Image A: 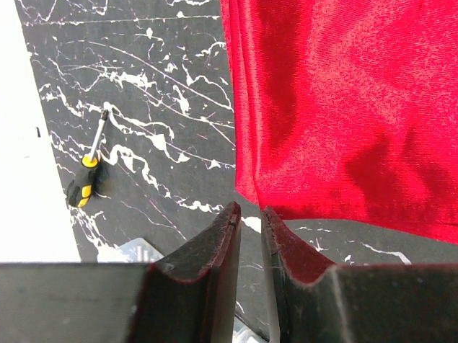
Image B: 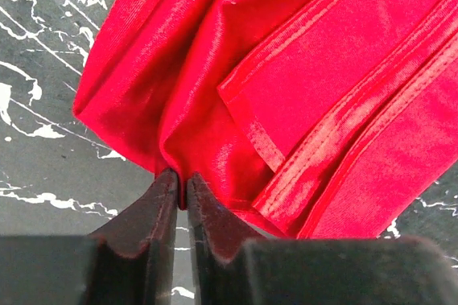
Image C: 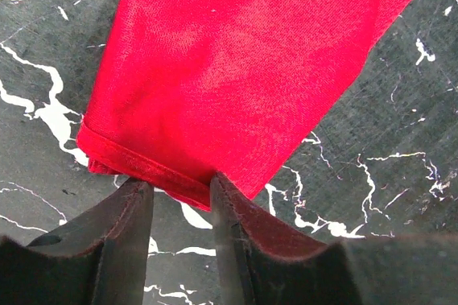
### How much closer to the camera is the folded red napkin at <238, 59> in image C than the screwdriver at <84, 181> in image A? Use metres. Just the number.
0.208

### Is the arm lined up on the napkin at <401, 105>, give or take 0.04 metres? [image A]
No

